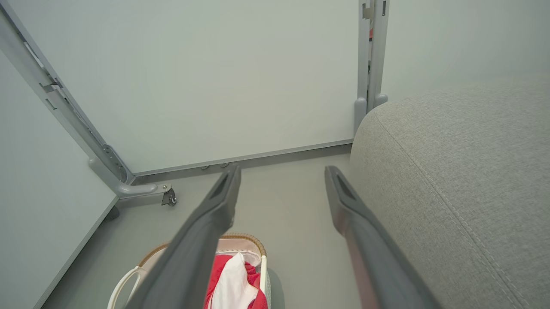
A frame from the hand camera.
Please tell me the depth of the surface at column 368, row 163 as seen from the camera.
About 40.5 cm from the camera.
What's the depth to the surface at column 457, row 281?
20.5 cm from the camera.
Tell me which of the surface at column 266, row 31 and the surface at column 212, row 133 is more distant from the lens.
The surface at column 212, row 133 is further.
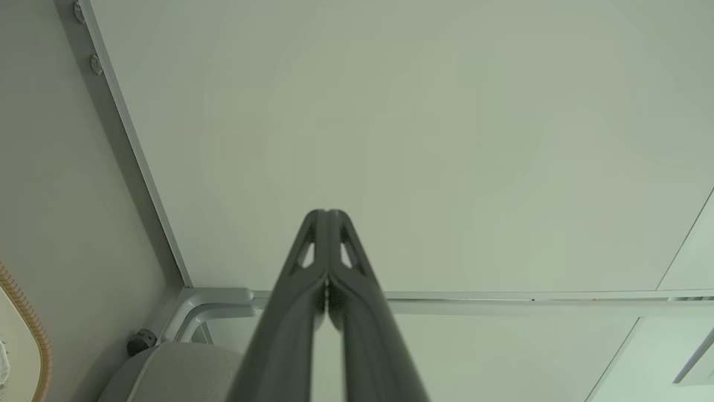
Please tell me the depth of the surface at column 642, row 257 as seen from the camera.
About 85.9 cm from the camera.
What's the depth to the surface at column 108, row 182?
69.3 cm from the camera.
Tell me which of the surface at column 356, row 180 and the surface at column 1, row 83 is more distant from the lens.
The surface at column 356, row 180 is further.
